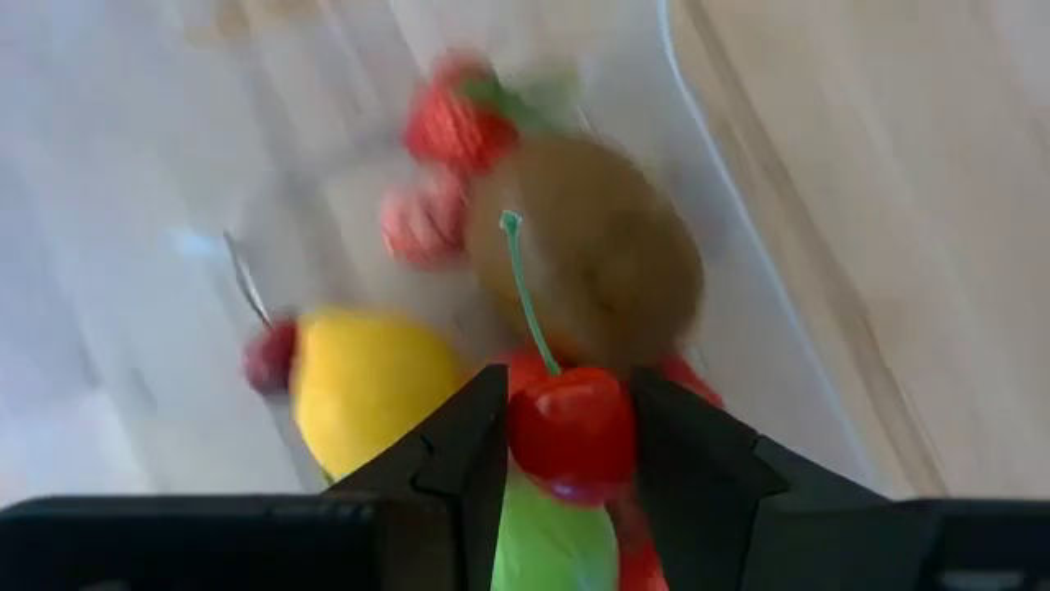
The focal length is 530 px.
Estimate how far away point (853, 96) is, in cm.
16.8
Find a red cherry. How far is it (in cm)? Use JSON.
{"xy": [570, 412], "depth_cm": 9.1}
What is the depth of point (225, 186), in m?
0.162
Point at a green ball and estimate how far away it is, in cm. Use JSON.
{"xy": [555, 544], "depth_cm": 11.8}
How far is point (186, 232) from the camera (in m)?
0.162
